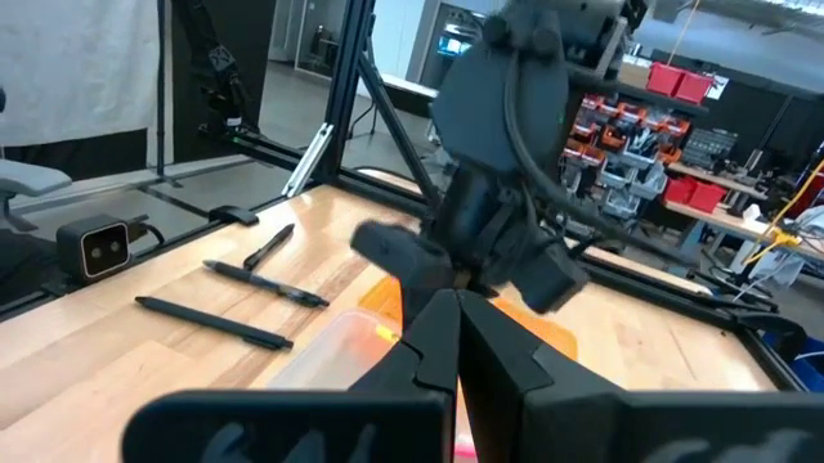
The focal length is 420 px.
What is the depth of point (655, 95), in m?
1.922
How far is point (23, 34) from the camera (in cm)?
162.0
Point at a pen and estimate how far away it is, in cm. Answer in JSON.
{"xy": [255, 336], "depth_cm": 36.0}
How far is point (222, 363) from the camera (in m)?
0.332
